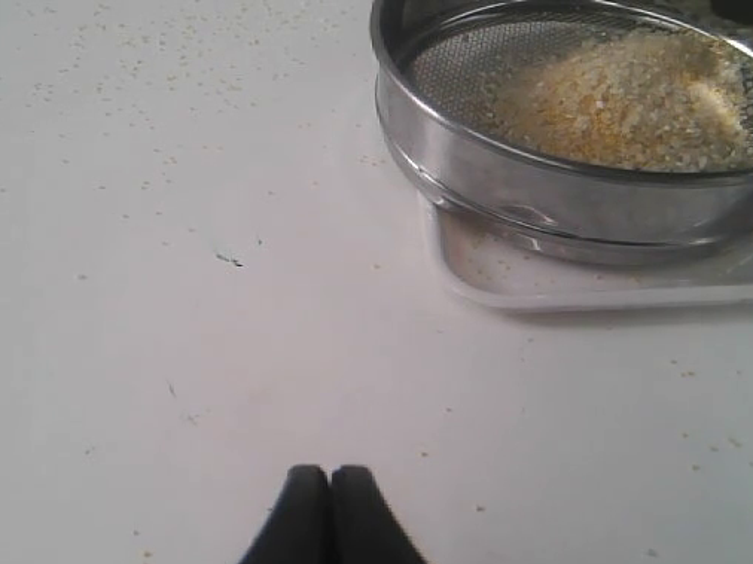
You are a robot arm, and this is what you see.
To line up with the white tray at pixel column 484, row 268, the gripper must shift right.
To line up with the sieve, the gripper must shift right.
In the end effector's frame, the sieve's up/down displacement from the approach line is 0.068 metres up.
